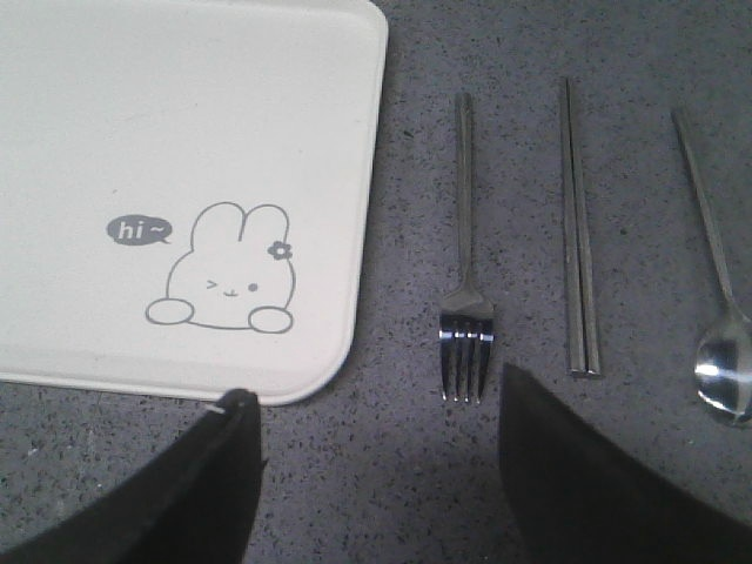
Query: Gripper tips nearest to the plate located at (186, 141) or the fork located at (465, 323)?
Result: fork
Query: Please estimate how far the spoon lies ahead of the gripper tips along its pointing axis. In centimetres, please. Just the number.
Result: 13.7
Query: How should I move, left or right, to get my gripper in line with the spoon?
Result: right
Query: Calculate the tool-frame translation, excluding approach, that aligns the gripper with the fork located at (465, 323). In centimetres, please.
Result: right: 3.9; down: 4.6
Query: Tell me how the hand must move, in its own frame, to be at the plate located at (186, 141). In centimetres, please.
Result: left: 10.7; up: 2.4; forward: 22.4
